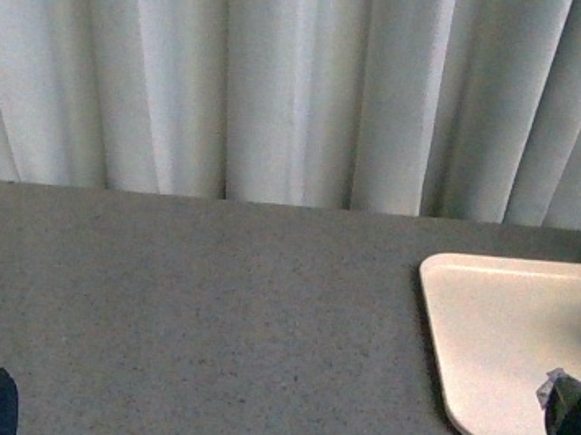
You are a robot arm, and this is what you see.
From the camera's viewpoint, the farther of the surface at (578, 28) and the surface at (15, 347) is the surface at (578, 28).
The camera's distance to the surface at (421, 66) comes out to 607 millimeters.
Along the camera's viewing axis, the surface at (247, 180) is 685 millimeters out.
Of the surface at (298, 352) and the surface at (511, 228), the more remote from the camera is the surface at (511, 228).
